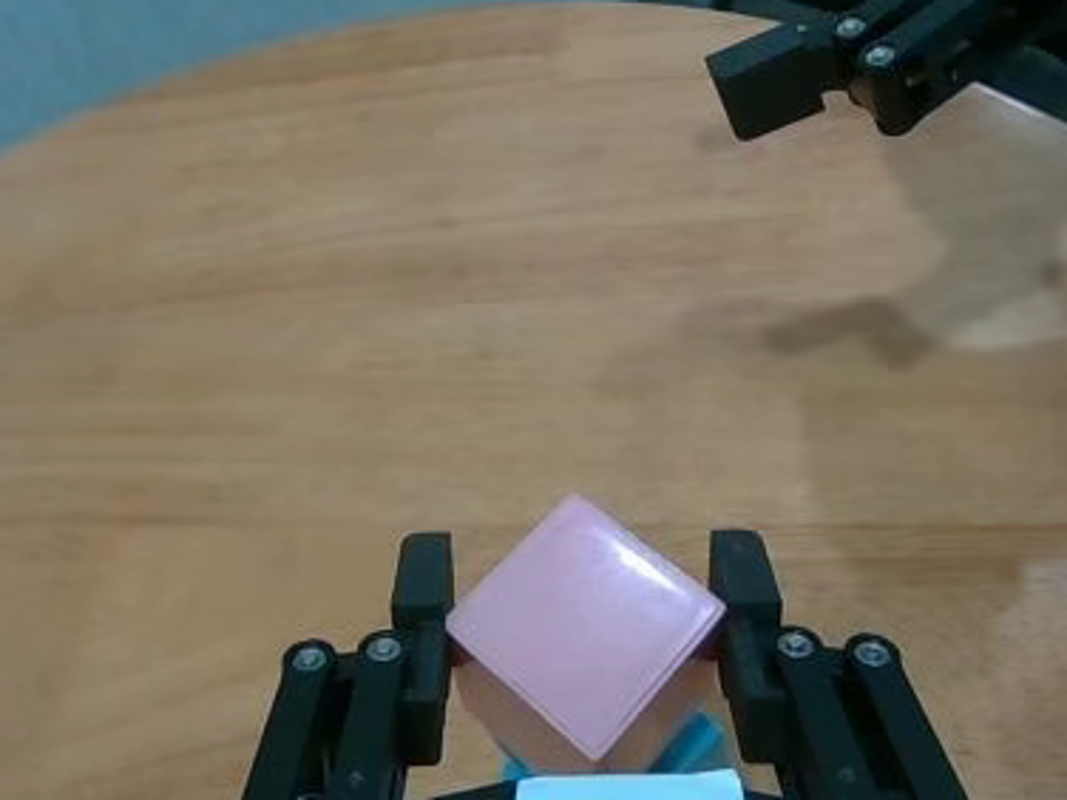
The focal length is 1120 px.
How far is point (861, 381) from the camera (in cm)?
29.4
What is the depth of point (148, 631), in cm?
29.6
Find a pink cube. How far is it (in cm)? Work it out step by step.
Location: (585, 628)
Edge pixels: (503, 748), (659, 553)
Size in the image = sqrt((659 - 503)^2 + (748 - 553)^2) = 250 px
Physical size ≈ 3.8 cm
Distance from the camera = focal length * physical size / size in the image = 1120 * 3.8 / 250 = 17.0 cm
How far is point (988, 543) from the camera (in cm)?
25.7
